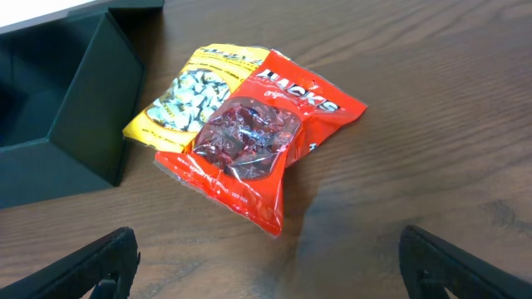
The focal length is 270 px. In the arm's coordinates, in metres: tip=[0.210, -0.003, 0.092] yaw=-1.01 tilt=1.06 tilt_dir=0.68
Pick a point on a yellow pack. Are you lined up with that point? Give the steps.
Yellow pack: at (167, 124)
Where the gripper would land if lowered straight down: (294, 290)
Gap right in the image ~ -0.110 m
Gap up in the image ~ 0.140 m
Image right, in the arm's axes = (cos(yaw), sin(yaw)) = (cos(-1.01), sin(-1.01)) = (0.532, -0.847)
Image up, in the arm's axes = (-sin(yaw), cos(yaw)) = (0.847, 0.532)
Move = gap right * image right + gap up * image up = -0.110 * (0.532, -0.847) + 0.140 * (0.847, 0.532) = (0.060, 0.168) m
Target = tip + move = (0.210, -0.003) + (0.060, 0.168) = (0.270, 0.165) m
Distance to move = sqrt(0.060**2 + 0.168**2) = 0.178 m
Lined up (within 0.02 m)? 0.178 >= 0.02, so no
